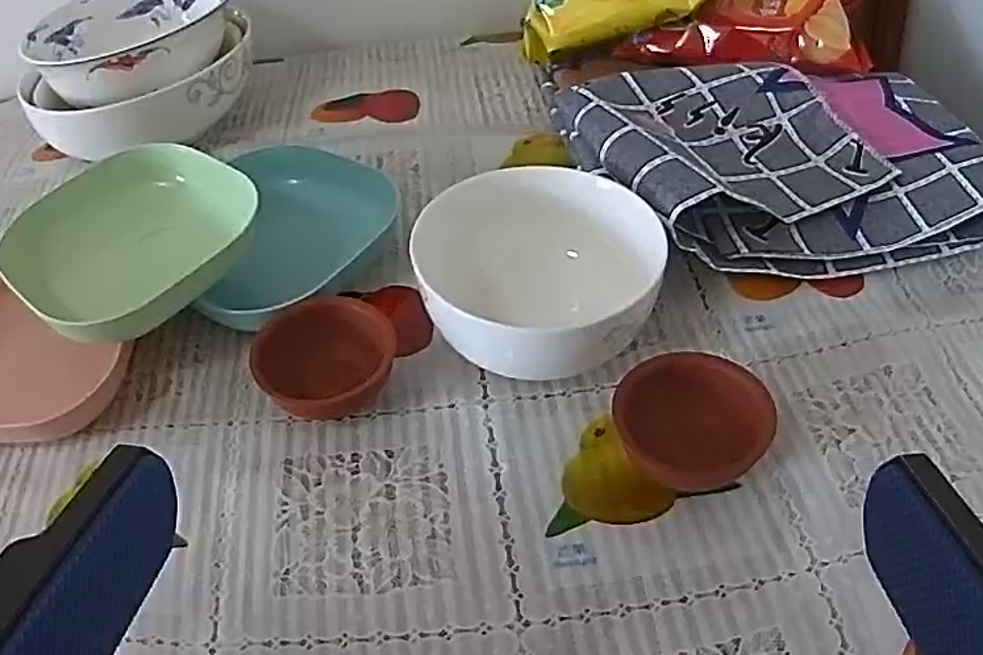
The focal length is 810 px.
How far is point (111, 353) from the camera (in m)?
0.39
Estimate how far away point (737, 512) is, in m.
0.33
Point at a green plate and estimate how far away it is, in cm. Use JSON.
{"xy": [132, 240], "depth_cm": 43.8}
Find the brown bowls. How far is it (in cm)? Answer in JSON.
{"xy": [323, 362], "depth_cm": 39.2}
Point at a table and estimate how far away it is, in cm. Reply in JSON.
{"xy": [454, 645], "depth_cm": 28.2}
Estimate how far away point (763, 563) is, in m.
0.30
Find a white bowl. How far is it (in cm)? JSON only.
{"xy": [540, 270], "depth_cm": 43.1}
